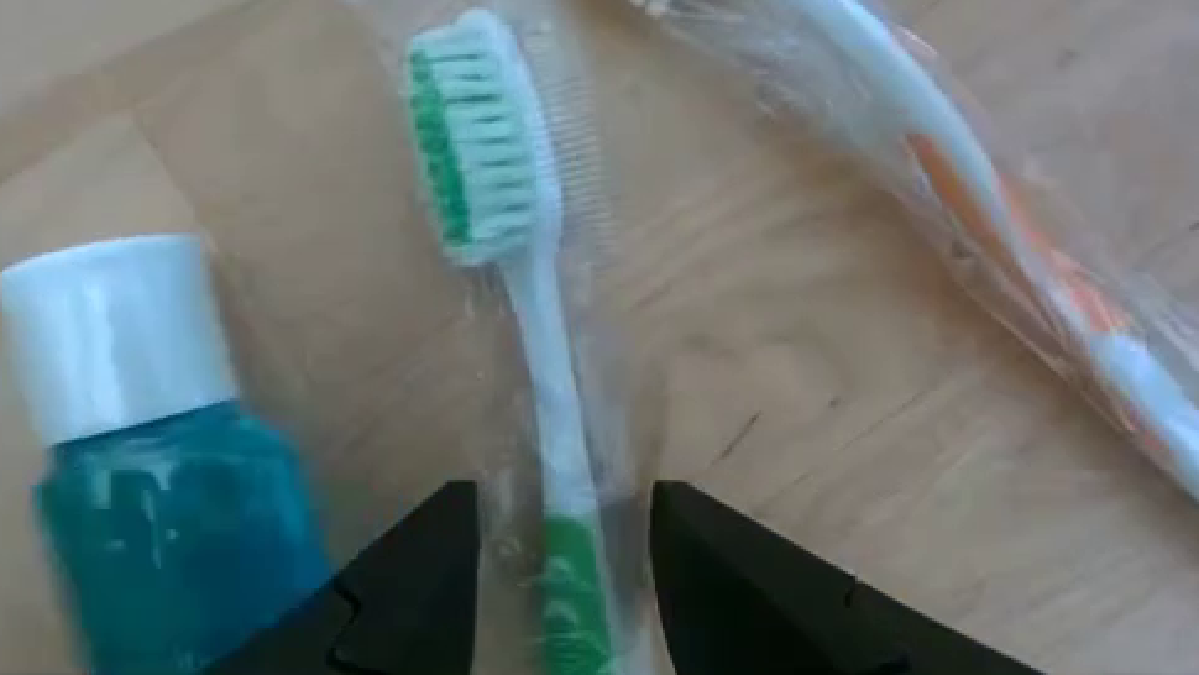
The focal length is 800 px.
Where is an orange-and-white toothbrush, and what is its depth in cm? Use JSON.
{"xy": [972, 191], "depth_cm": 10.8}
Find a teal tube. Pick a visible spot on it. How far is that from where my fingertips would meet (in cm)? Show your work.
Where the fingertips would meet: pixel (557, 509), depth ≈ 11.0 cm
Teal tube: pixel (159, 498), depth ≈ 8.5 cm
Forward = object depth − fingertip depth = 8.5 − 11.0 = -2.5 cm
Right of the fingertips ≈ -4.4 cm
Down from the fingertips ≈ -0.5 cm
Straight-line distance = √(forward² + right² + down²) = √((-2.5)² + (-4.4)² + (-0.5)²) = 5.1 cm
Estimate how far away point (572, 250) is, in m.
0.11
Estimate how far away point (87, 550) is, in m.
0.09
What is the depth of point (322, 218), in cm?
10.3
